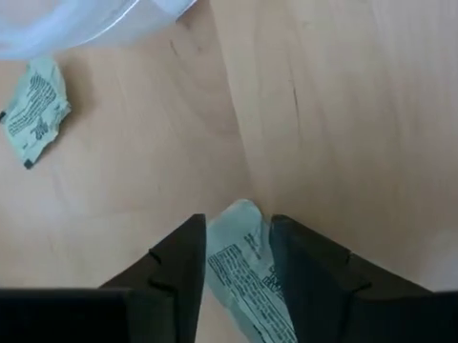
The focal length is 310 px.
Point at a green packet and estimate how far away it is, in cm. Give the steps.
Pixel: (242, 259)
Edges: (209, 286), (274, 269)
Size in the image = sqrt((274 - 209)^2 + (286 - 269)^2) = 67 px
Physical size ≈ 2.4 cm
Depth = focal length * physical size / size in the image = 310 * 2.4 / 67 = 11.1 cm
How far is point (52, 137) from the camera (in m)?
0.125
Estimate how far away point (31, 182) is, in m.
0.135
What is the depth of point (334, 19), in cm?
8.4
